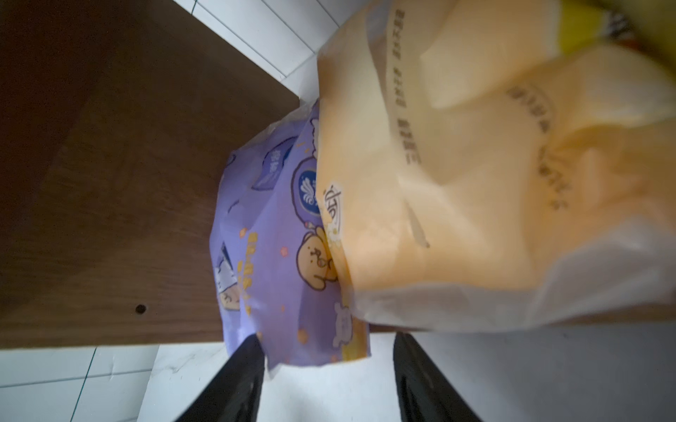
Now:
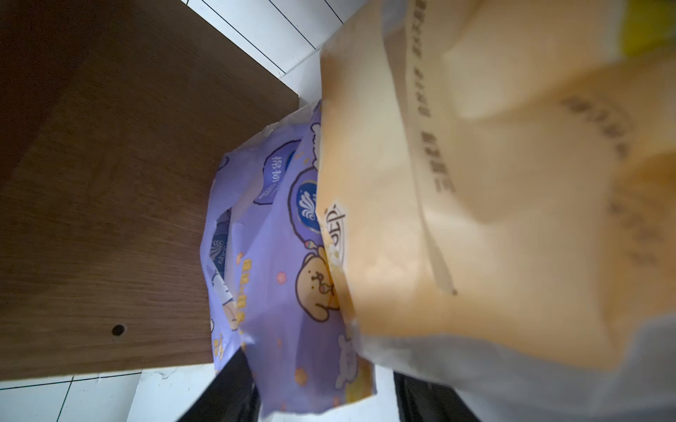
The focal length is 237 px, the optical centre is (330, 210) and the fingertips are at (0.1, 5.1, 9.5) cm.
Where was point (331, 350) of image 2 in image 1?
[328, 315]
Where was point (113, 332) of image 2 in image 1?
[137, 311]
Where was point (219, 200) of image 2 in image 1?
[227, 193]
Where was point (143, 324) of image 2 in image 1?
[162, 304]
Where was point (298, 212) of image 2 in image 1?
[299, 196]
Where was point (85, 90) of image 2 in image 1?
[105, 96]
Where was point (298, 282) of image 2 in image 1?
[299, 256]
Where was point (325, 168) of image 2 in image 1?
[323, 156]
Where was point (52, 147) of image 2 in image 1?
[80, 147]
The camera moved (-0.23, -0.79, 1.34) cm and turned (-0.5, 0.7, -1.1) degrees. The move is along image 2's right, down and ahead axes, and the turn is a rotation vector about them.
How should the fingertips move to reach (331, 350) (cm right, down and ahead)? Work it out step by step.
In image 1: (328, 315)
Lens distortion: small
Without the rotation = (328, 315) rotated by (0.5, -0.7, 1.1) degrees = (323, 312)
Disparity in y = 312 - 350 = -38 px
Pixels from centre = 312 - 210 = 102 px
Depth = (focal length · move down - pixels from centre · move ahead) / disparity = (237 · (-0.79) - 102 · 1.34) / (-38) = (-187.23 - 136.68) / (-38) = -323.91 / (-38) = 8.5 cm
Right of the camera ≈ 0.0 cm
Down from the camera ≈ 4.7 cm
Offset = (right, down, depth) - fingertips = (0.0, 4.7, 8.5) - (0.1, 5.1, 9.5) = (-0.1, -0.4, -1.0) cm
If I closed now, would that point be between the fingertips? yes
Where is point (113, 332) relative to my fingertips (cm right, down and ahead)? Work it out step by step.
In image 1: (137, 311)
Lens distortion: small
Without the rotation = (137, 311) rotated by (0.5, -0.7, 1.1) degrees = (131, 306)
Disparity in y = 306 - 332 = -26 px
Pixels from centre = 306 - 210 = 96 px
Depth = (focal length · move down - pixels from centre · move ahead) / disparity = (237 · (-0.79) - 96 · 1.34) / (-26) = (-187.23 - 128.64) / (-26) = -315.87 / (-26) = 12.1 cm
Right of the camera ≈ -11.1 cm
Down from the camera ≈ 5.9 cm
Offset = (right, down, depth) - fingertips = (-11.1, 5.9, 12.1) - (0.1, 5.1, 9.5) = (-11.2, 0.8, 2.6) cm
If I closed now, would that point be between the fingertips? no
